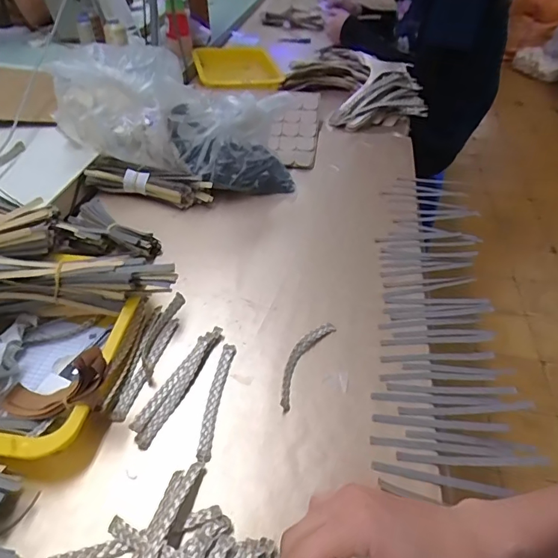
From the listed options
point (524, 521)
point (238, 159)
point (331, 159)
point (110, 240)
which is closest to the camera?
point (524, 521)

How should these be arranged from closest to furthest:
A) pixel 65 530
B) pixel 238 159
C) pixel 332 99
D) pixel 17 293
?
pixel 65 530
pixel 17 293
pixel 238 159
pixel 332 99

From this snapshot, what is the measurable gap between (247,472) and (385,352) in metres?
0.206

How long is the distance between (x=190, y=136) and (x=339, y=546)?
626 mm

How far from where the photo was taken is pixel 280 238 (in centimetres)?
68.6

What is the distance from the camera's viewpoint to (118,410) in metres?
0.458

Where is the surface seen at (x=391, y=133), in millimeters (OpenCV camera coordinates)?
(233, -300, 939)

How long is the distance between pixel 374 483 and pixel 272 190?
489 millimetres

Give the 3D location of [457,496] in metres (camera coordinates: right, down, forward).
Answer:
(0.161, 0.196, 0.410)

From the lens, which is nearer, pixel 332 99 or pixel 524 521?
pixel 524 521

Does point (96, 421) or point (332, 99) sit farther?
point (332, 99)

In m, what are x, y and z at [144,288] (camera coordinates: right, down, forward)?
(-0.153, 0.011, 0.517)

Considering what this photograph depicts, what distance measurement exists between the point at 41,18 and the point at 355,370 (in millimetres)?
1470

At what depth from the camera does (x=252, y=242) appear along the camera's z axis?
2.228ft

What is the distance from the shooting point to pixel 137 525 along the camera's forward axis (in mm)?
380

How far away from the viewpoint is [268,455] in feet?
1.416

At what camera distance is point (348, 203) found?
0.735 metres

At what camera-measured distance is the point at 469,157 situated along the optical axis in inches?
97.61

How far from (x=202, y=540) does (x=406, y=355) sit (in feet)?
0.936

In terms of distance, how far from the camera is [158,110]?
704 mm

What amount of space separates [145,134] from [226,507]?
0.545 metres

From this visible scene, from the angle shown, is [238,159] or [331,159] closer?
[238,159]

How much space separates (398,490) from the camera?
40.9 centimetres
